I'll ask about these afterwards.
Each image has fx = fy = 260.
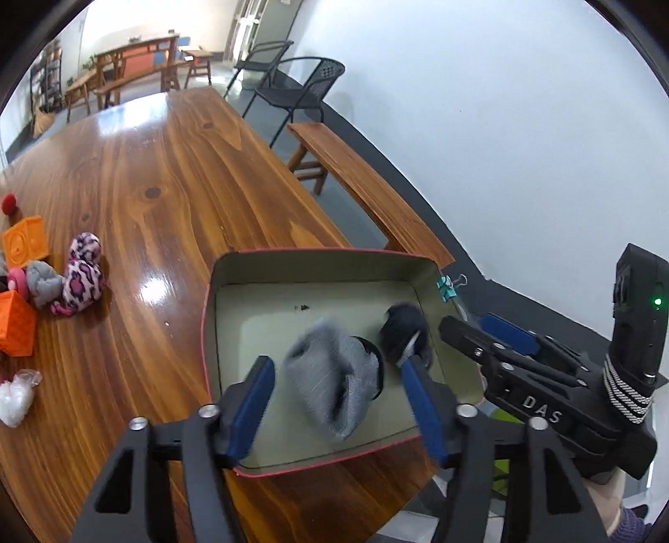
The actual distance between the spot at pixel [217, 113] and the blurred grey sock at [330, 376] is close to twenty-four inches.
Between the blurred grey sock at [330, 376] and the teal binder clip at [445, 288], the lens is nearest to the blurred grey sock.
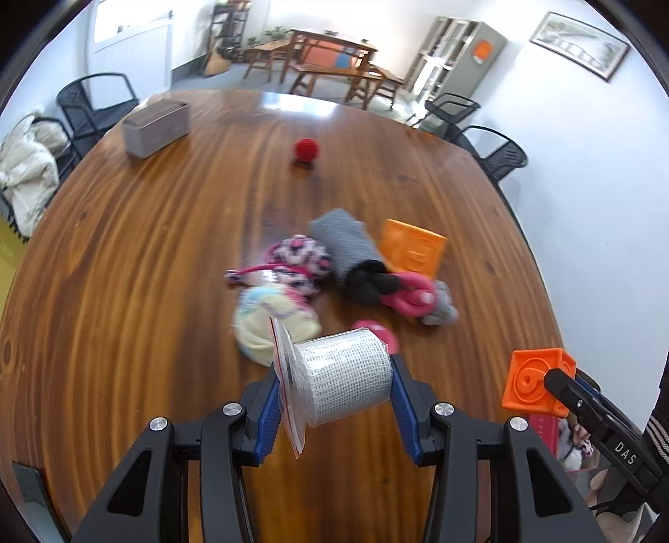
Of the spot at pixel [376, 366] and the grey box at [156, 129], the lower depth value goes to the spot at pixel [376, 366].
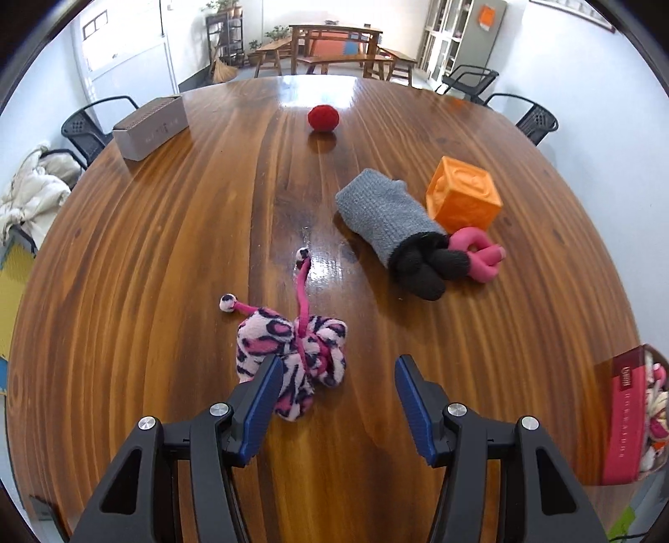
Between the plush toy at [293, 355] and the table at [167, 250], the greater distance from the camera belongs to the table.
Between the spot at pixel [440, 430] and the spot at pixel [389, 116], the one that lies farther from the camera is the spot at pixel [389, 116].
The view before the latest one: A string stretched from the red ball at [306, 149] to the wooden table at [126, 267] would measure twelve inches.
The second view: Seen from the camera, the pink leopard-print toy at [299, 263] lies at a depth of nine inches.
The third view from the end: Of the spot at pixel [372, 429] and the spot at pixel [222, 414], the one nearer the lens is the spot at pixel [222, 414].
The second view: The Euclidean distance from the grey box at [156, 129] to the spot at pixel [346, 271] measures fifteen inches.
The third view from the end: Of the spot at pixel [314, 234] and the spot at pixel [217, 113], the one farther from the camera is the spot at pixel [217, 113].
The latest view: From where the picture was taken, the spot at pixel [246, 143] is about eleven inches away.
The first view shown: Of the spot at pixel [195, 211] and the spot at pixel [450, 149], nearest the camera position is the spot at pixel [195, 211].
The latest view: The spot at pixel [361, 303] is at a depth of seven inches.
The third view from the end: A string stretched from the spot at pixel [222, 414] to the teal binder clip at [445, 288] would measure ten inches.
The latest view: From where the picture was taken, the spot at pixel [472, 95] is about sixty-five inches away.
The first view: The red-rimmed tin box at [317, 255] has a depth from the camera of ten inches.
